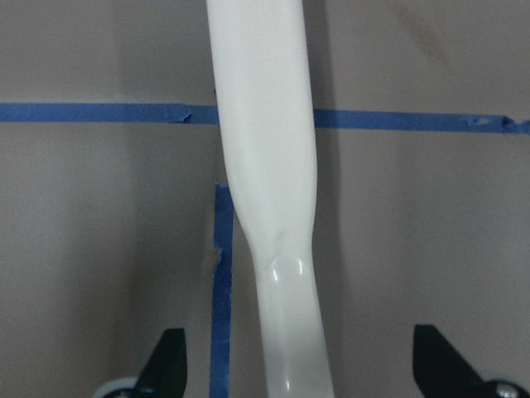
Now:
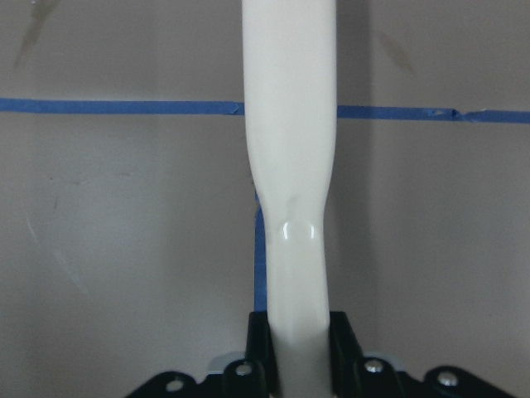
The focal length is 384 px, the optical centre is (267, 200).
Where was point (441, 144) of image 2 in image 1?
[487, 167]
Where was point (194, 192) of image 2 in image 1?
[126, 236]
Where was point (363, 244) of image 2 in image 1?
[373, 312]
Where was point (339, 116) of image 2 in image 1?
[340, 126]
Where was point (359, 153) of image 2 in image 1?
[369, 180]
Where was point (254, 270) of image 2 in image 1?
[214, 351]
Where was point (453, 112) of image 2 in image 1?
[504, 120]
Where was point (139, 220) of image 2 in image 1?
[46, 276]
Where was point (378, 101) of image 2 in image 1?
[395, 104]
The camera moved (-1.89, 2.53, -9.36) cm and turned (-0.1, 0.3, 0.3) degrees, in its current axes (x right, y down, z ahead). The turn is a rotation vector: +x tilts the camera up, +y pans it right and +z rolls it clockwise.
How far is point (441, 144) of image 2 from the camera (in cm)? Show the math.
Match in image 1: (487, 167)
Lens distortion: small
Corrected for the turn = (487, 167) rotated by (0.1, -0.3, -0.3) degrees = (484, 165)
Shift in x = 484 - 441 = 43 px
Pixels from centre = 484 - 267 = 217 px
Depth = (focal length × move right - pixels from centre × move ahead) / shift = (384 × (-1.89) - 217 × (-9.36)) / 43 = (-725.76 - (-2031.12)) / 43 = 1305.36 / 43 = 30.4 cm
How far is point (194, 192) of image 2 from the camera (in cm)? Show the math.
Match in image 1: (126, 236)
Lens distortion: small
Corrected for the turn = (126, 236) rotated by (0.1, -0.3, -0.3) degrees = (124, 236)
Shift in x = 124 - 194 = -70 px
Pixels from centre = 124 - 267 = -143 px
Depth = (focal length × move right - pixels from centre × move ahead) / shift = (384 × (-1.89) - (-143) × (-9.36)) / (-70) = (-725.76 - 1338.48) / (-70) = -2064.24 / (-70) = 29.5 cm
